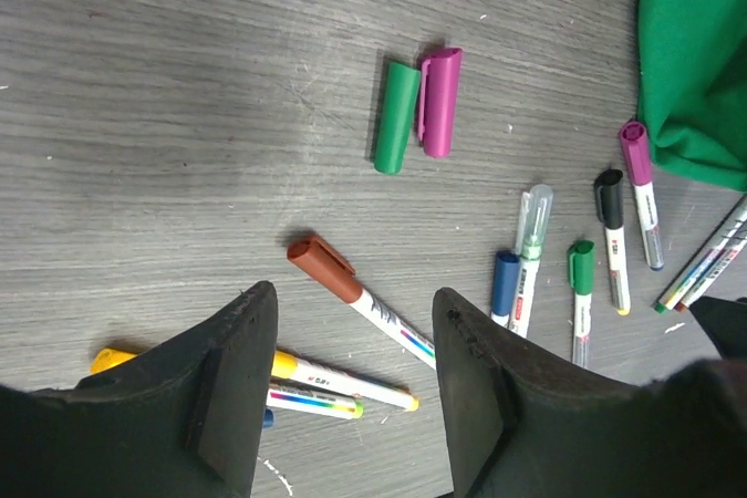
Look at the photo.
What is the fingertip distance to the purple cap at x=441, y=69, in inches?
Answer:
3.5 inches
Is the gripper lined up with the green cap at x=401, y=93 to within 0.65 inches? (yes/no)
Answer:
no
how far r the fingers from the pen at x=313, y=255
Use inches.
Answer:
1.8 inches
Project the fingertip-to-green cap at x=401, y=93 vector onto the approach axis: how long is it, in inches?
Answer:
2.6 inches
